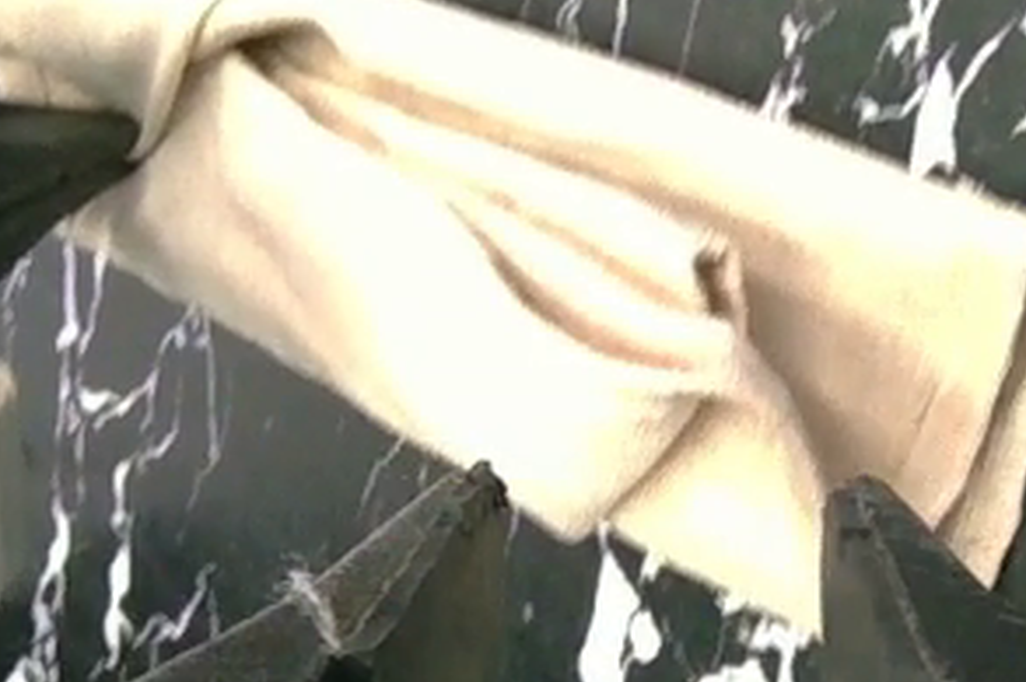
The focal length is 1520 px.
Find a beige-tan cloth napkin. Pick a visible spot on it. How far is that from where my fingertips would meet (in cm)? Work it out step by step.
Where the fingertips would meet: pixel (650, 506), depth ~ 14.9 cm
Beige-tan cloth napkin: pixel (639, 295), depth ~ 23.6 cm
Ahead = object depth - fingertip depth = 23.6 - 14.9 = 8.7 cm
Right of the fingertips ~ -0.6 cm
Down from the fingertips ~ -2.2 cm
Straight-line distance = sqrt(ahead**2 + right**2 + down**2) = sqrt(8.7**2 + (-0.6)**2 + (-2.2)**2) = 9.0 cm
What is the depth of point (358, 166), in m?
0.277
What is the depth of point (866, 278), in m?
0.224
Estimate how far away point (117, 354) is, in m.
0.390
